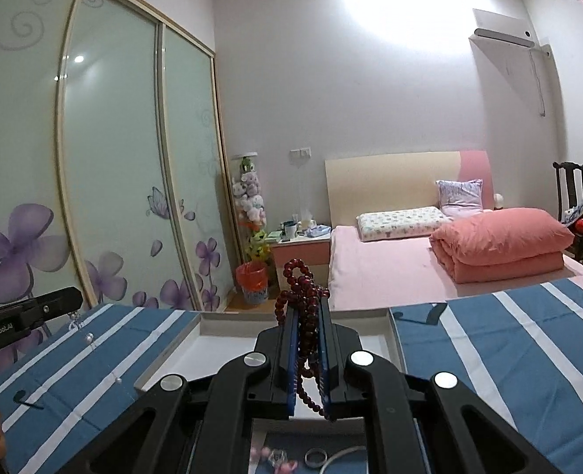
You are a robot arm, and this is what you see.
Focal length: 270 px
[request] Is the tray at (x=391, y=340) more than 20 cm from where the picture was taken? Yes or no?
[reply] Yes
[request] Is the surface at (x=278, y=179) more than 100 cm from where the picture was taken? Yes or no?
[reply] Yes
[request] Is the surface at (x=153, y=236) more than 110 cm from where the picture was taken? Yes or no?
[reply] Yes
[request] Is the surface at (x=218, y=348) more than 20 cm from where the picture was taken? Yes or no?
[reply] Yes
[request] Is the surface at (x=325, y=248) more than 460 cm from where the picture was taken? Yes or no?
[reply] No
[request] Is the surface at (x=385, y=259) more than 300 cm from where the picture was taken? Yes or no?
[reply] No
